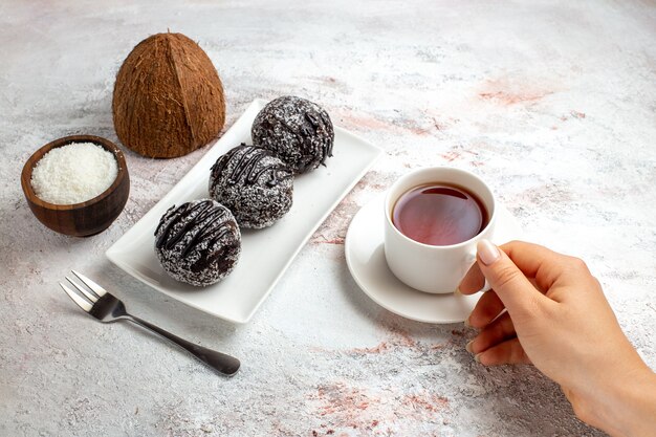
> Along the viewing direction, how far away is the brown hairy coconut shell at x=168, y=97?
around 911 millimetres
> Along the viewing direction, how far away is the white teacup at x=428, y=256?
around 783 millimetres
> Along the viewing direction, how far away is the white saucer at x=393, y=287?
around 824 millimetres
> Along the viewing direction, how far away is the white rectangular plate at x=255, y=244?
around 868 millimetres
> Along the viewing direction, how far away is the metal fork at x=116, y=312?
around 829 millimetres
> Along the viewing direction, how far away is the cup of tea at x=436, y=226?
around 807 millimetres
